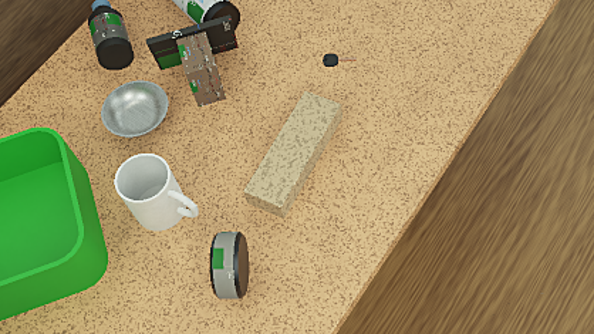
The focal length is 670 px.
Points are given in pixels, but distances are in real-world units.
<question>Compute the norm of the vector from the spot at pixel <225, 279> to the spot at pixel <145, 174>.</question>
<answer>21.6cm</answer>
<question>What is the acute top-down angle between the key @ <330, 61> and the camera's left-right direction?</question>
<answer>2 deg</answer>
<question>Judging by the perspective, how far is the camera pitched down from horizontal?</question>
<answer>58 deg</answer>
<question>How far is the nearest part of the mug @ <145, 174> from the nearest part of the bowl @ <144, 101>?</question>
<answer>7.2cm</answer>
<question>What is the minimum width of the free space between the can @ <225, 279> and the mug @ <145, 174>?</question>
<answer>4.9cm</answer>
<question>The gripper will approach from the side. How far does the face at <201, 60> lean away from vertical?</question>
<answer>89 deg</answer>
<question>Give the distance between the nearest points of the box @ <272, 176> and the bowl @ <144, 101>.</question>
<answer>17.0cm</answer>
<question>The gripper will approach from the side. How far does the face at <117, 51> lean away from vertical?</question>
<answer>2 deg</answer>
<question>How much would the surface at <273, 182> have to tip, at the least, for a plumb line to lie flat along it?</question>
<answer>90 deg</answer>
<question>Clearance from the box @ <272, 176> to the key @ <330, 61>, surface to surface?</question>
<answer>7.5cm</answer>
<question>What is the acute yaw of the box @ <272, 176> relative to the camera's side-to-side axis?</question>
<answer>62 deg</answer>
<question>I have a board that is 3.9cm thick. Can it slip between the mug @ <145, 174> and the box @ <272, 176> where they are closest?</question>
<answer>Yes</answer>
